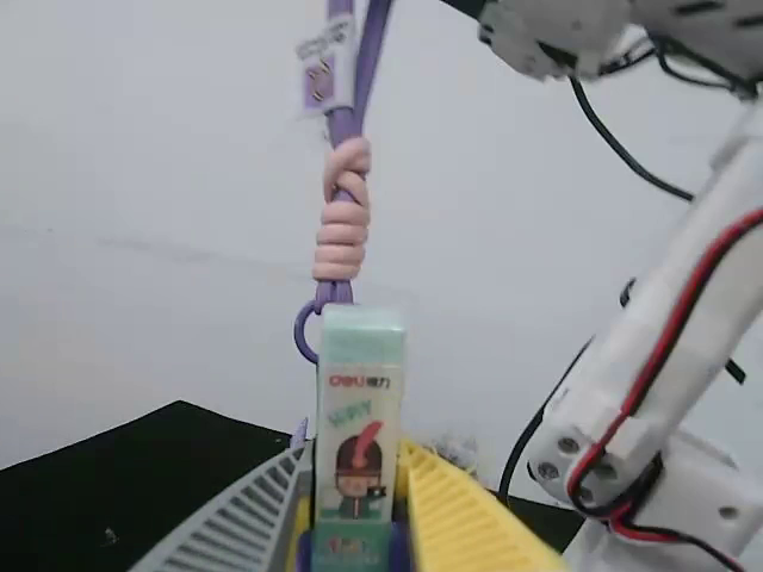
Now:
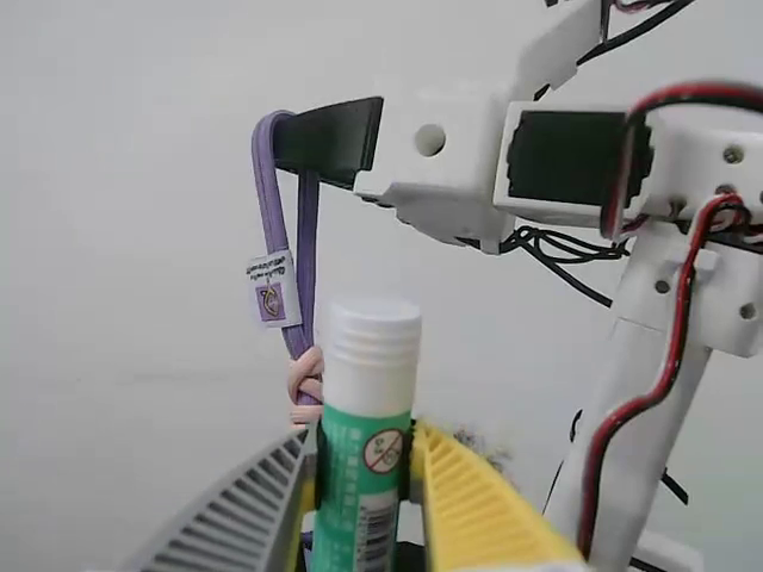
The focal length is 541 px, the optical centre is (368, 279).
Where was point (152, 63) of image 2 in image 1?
out of view
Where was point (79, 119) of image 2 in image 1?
out of view
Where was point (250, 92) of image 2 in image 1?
out of view
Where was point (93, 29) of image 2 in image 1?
out of view
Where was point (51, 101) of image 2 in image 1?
out of view
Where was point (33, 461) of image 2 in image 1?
out of view
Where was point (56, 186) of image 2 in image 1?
out of view
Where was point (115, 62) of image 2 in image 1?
out of view
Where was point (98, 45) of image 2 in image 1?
out of view
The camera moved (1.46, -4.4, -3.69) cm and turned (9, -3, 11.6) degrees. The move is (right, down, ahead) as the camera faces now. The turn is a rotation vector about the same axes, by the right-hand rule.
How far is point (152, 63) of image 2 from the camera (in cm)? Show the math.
Match in image 1: out of view, so can't triangulate
Depth by eye ~ 93.1 cm
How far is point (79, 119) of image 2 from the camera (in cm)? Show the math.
Match in image 1: out of view, so can't triangulate
Depth by eye ~ 98.6 cm
